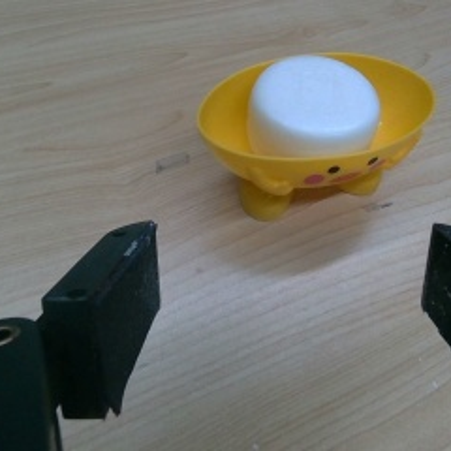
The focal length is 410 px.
Estimate the camera's range to the small yellow plastic duck-faced bowl @ x=301, y=171. Roughly is fine. -> Its depth is about 7 inches.
Measured side to side, is the white round foam puck @ x=312, y=102 larger than 5.7 inches? Write 1 for yes and 0 for no. -> 0
